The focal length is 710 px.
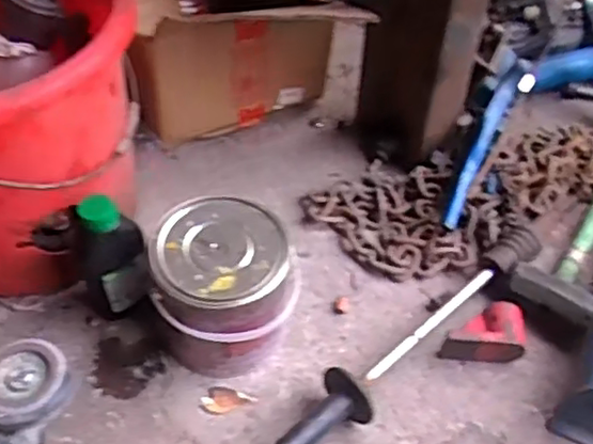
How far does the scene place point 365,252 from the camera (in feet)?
3.273

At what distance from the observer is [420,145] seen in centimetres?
106.2

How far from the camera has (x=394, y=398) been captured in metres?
0.865

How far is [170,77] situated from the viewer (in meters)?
1.013

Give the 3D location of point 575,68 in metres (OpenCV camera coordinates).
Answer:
(0.487, -0.268, 1.232)

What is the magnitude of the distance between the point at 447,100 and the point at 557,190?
224 mm

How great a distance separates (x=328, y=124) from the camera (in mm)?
1168

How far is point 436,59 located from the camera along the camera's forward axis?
967mm

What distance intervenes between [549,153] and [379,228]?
294 mm

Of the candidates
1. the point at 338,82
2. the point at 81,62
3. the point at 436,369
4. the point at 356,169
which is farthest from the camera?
the point at 338,82

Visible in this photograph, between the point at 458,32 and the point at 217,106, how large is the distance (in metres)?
0.382

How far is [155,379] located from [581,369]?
0.531 m

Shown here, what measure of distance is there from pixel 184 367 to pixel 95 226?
21.3cm

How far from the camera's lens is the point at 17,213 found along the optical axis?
2.628 feet

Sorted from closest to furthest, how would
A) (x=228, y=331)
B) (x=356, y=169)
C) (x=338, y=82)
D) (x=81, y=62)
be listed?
1. (x=81, y=62)
2. (x=228, y=331)
3. (x=356, y=169)
4. (x=338, y=82)

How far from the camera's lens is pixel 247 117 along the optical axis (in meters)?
1.143

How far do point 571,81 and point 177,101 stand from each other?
0.685m

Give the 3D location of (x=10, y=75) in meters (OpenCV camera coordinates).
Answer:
(-0.355, -0.182, 0.895)

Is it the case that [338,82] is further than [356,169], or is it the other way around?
[338,82]

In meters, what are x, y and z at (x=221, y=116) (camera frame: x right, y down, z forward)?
(-0.117, -0.165, 1.119)

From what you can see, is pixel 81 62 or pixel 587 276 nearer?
pixel 81 62

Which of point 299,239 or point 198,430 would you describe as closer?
point 198,430

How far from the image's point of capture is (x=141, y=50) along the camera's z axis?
95.4 centimetres
